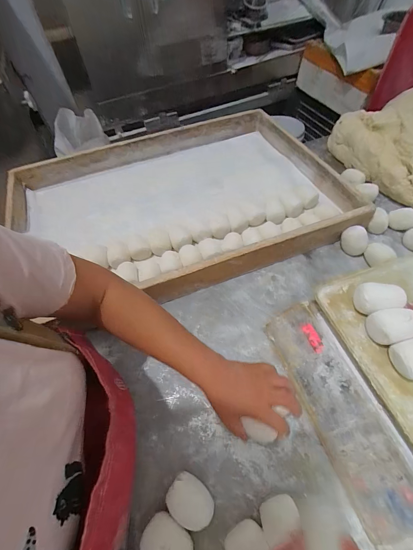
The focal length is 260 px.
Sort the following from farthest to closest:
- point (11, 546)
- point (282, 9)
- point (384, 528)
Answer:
point (282, 9) → point (384, 528) → point (11, 546)

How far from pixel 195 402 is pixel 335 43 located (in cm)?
191.7

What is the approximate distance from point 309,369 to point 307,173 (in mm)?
553

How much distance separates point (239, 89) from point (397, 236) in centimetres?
135.2

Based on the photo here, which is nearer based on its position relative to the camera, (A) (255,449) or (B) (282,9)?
(A) (255,449)

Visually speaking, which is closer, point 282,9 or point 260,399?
point 260,399

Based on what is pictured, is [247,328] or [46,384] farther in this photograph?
[247,328]

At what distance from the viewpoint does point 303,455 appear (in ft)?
1.242

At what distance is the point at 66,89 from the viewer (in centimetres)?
133.9

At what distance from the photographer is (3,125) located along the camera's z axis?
48.79 inches

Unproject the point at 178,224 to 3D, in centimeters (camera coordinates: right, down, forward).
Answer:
(-6.8, -11.9, 62.6)

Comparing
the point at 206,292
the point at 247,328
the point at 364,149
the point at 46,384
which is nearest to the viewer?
the point at 46,384

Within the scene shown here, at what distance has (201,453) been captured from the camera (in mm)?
387

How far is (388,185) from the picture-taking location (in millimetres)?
675

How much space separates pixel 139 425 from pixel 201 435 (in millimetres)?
102

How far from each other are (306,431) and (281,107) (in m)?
1.836

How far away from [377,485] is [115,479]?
0.327 metres

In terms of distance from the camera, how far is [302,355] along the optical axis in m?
0.434

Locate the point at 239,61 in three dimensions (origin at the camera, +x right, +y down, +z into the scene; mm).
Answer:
(174, -1128, 1402)

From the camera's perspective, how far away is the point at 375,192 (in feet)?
2.223

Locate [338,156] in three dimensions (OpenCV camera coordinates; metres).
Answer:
(0.411, -0.365, 0.814)

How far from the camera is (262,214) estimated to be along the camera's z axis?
63.5cm

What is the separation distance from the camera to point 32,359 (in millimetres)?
232
